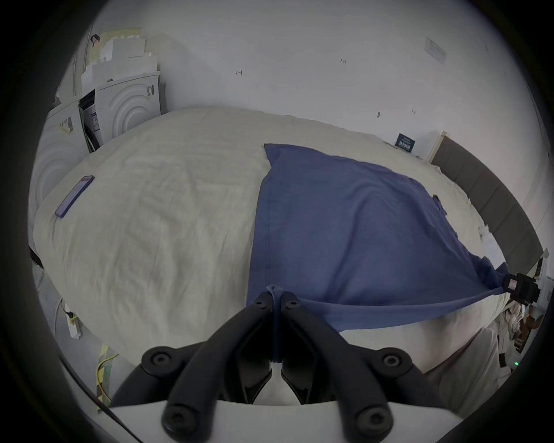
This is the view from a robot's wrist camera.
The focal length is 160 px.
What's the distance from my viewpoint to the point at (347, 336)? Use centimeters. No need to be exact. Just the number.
15
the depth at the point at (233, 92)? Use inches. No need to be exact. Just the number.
34
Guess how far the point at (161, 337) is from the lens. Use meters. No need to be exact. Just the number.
0.12
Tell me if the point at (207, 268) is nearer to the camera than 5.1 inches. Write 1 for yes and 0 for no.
0
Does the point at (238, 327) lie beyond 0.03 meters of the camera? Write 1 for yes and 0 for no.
1
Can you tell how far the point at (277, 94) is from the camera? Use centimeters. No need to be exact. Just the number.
87
